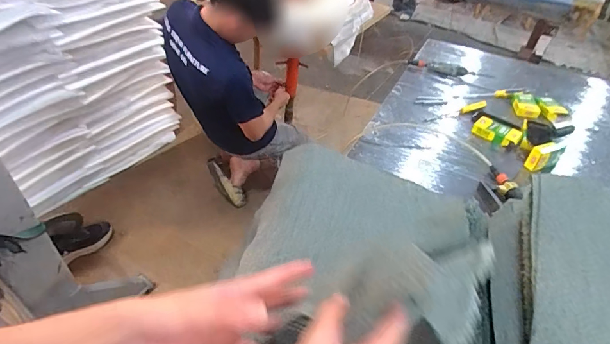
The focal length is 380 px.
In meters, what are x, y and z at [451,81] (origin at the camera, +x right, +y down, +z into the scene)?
(0.658, -0.405, 1.725)

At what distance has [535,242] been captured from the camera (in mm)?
651

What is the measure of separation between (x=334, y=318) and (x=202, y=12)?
3.522 ft

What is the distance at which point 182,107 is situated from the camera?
88.49 inches

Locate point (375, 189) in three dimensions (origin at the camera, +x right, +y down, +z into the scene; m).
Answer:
(0.146, 0.036, 0.792)

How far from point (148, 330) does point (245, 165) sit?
130.0cm

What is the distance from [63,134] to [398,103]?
1.45 meters

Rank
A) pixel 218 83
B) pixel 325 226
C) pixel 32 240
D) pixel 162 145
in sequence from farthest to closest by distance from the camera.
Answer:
pixel 162 145 > pixel 218 83 > pixel 32 240 > pixel 325 226

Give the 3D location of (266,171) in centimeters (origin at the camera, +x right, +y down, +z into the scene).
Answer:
(-16.7, -0.4, 165.7)

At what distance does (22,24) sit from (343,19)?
1.17 meters

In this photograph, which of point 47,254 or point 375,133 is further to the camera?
point 375,133

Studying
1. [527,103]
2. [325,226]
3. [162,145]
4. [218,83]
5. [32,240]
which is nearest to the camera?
[325,226]

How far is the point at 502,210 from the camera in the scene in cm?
90.6

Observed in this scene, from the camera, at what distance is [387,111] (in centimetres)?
145.7

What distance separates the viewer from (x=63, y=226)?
56.13 inches

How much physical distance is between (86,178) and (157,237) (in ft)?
1.94

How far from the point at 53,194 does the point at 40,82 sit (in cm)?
52.8

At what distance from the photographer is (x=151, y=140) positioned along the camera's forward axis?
207.4cm

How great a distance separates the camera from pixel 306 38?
177.7 centimetres

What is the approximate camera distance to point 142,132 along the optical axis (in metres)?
2.03

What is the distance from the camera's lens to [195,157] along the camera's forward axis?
1.87 meters

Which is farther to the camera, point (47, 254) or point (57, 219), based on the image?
point (57, 219)

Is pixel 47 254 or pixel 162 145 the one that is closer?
pixel 47 254
